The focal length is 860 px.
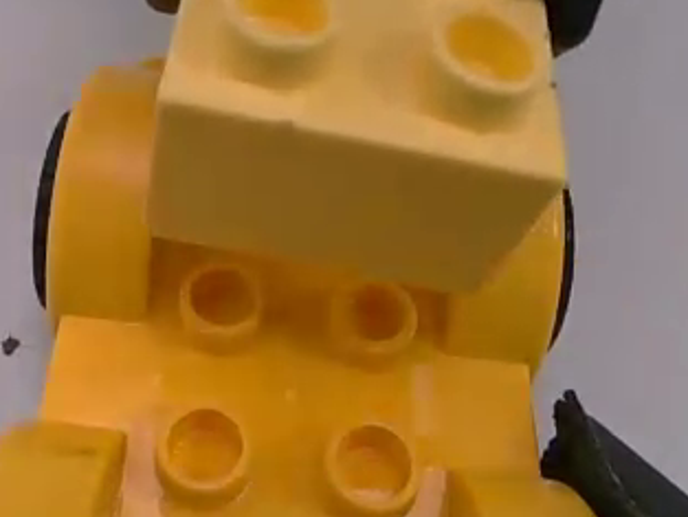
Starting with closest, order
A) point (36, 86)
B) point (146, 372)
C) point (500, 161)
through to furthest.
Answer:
1. point (500, 161)
2. point (146, 372)
3. point (36, 86)

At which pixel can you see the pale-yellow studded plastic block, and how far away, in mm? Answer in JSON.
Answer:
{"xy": [354, 179], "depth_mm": 71}

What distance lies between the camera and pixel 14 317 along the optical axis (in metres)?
0.112

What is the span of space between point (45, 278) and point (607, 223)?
0.083m

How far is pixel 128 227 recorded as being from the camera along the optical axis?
3.55 inches

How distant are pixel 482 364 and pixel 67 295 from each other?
0.046 m

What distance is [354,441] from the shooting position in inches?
3.52

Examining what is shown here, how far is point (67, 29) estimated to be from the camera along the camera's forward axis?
14.1cm

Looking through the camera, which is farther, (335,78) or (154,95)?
(154,95)

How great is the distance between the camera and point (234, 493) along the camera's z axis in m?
0.085

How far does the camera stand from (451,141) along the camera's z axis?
0.068m

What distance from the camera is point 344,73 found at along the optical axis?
0.227 ft

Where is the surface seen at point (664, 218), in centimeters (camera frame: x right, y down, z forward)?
(4.8, -0.6, 13.7)

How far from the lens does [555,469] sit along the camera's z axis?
3.57 inches

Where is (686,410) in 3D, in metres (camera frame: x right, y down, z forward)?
(0.044, 0.019, 0.120)

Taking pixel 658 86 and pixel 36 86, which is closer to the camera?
pixel 36 86
